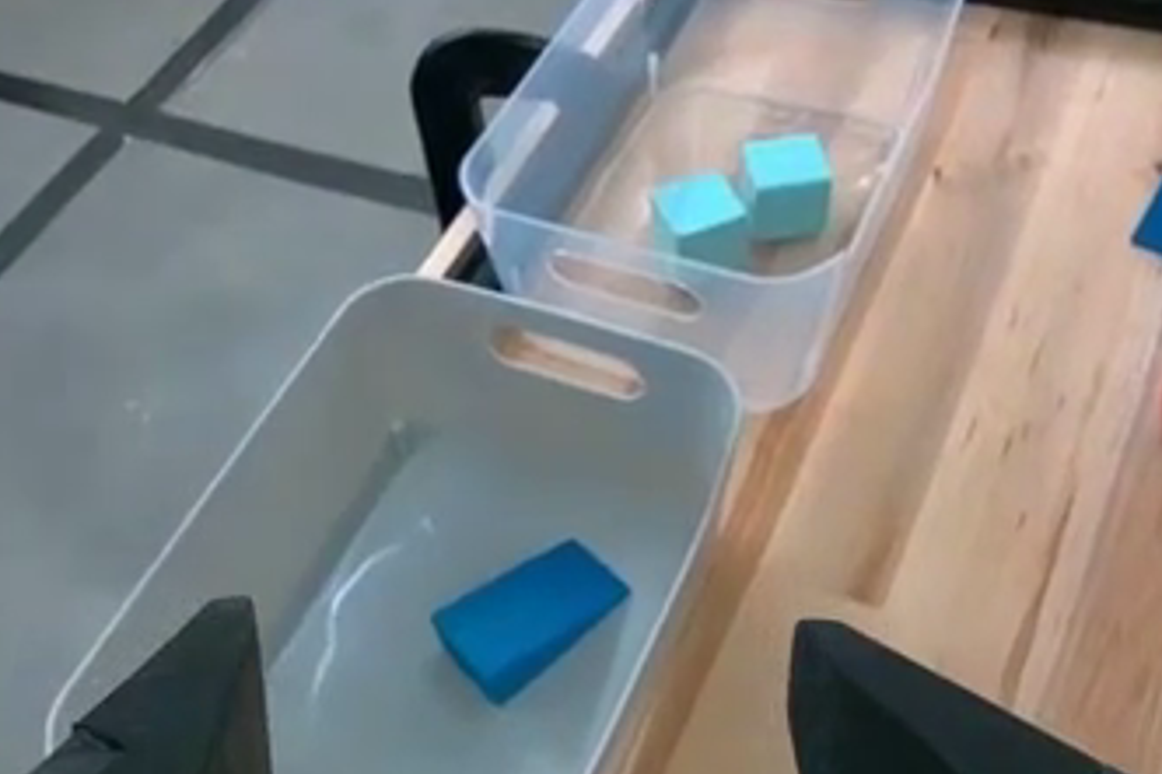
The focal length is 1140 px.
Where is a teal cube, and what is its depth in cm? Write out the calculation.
Pixel: (782, 159)
Opposite edges: (787, 138), (787, 239)
Span in pixels = 239 - 138 = 101 px
Physical span ≈ 4.1 cm
Distance = focal length · physical span / span in pixels = 1140 · 4.1 / 101 = 46.3 cm
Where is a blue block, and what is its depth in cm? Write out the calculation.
Pixel: (526, 614)
Opposite edges: (498, 575), (562, 649)
Span in pixels = √((562 - 498)² + (649 - 575)²) = 98 px
Physical span ≈ 3.3 cm
Distance = focal length · physical span / span in pixels = 1140 · 3.3 / 98 = 38.4 cm
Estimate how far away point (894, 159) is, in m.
0.448
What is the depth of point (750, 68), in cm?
53.0
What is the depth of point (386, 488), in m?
0.422
